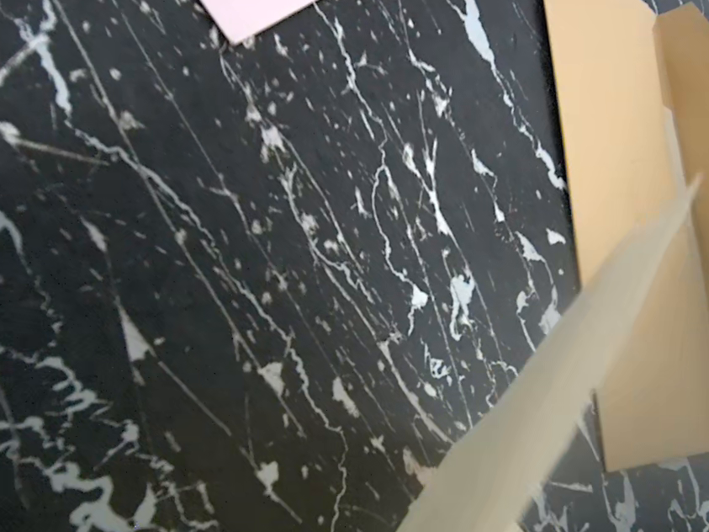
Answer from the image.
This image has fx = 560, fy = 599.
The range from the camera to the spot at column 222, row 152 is 14.5 centimetres.
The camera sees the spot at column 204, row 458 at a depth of 12.2 centimetres.
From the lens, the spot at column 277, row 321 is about 14.1 centimetres away.
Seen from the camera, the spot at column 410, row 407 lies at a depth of 15.6 centimetres.
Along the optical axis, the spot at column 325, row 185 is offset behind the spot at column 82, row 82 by 2.8 centimetres.
